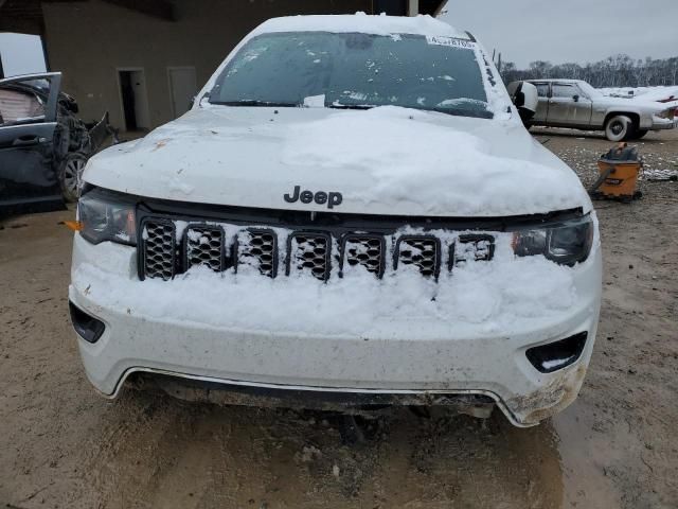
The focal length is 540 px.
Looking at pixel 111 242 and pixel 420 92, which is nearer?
pixel 111 242

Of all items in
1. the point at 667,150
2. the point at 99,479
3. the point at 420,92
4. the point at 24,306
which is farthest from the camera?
the point at 667,150

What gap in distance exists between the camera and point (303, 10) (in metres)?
16.3

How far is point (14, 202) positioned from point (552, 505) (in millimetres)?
5393

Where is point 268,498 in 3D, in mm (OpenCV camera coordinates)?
(-255, 883, 1959)

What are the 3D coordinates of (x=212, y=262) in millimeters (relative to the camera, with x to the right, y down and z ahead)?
(-401, 25, 1719)

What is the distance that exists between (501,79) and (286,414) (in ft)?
7.33

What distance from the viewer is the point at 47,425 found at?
2.39 metres

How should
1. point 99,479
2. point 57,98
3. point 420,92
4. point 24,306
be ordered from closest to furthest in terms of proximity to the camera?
point 99,479 → point 420,92 → point 24,306 → point 57,98

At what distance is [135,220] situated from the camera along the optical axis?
69.1 inches

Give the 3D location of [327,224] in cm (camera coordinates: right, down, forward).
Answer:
(-3, -9, 165)

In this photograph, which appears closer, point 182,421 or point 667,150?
point 182,421

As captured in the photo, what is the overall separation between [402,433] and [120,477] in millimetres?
1135

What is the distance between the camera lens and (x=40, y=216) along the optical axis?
6.42m

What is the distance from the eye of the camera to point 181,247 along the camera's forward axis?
171 centimetres

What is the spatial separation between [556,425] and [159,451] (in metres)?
1.71

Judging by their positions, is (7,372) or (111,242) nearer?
(111,242)

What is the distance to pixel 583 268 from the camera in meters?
1.75

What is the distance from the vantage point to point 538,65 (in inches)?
1633

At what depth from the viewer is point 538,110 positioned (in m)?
15.1

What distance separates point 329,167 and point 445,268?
47 cm

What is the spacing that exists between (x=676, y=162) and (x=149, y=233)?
11392 mm

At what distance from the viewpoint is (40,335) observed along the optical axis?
3.27m
